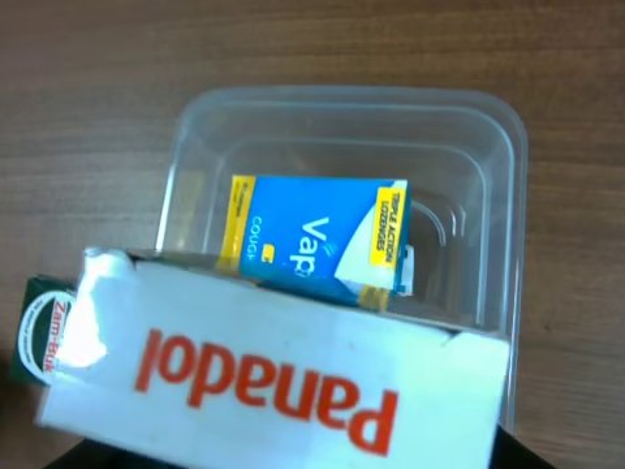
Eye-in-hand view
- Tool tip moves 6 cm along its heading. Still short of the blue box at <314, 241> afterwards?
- Yes
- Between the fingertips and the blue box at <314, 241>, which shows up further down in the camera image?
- The fingertips
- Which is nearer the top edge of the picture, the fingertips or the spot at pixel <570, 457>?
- The fingertips
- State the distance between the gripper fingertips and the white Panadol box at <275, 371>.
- 4.2 cm
